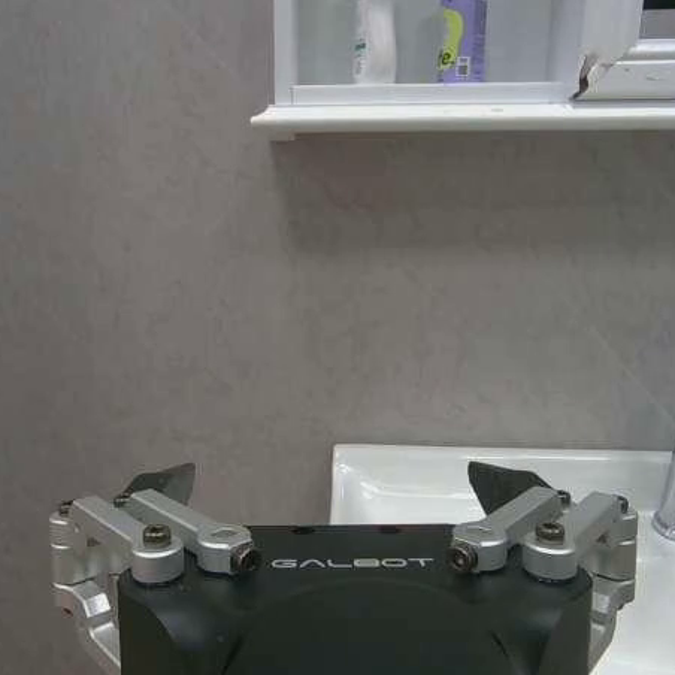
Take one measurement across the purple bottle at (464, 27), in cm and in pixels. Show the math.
True size ≈ 3.8 cm
Edge pixels: (443, 27), (483, 28)
Size in pixels = √((483 − 443)² + (28 − 27)²) = 40 px
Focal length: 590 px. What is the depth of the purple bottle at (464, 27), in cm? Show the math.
Distance = focal length × true size ÷ size in pixels = 590 × 3.8 ÷ 40 = 56.0 cm
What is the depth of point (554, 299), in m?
0.682
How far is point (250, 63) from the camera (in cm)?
64.9
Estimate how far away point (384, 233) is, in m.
0.680
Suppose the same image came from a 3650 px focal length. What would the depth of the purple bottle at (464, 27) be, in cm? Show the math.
Distance = focal length × true size ÷ size in pixels = 3650 × 3.8 ÷ 40 = 346.8 cm
